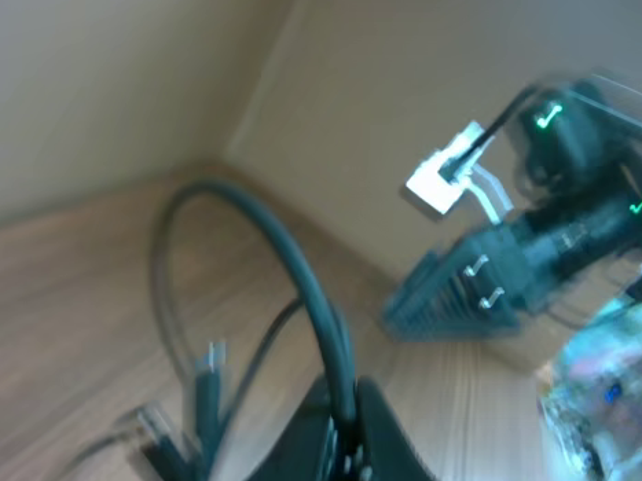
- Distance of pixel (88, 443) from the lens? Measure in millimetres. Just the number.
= 395
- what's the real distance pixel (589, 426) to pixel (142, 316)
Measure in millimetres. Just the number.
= 2562
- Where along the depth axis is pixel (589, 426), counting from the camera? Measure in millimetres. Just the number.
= 2273
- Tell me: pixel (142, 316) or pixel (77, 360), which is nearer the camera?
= pixel (77, 360)
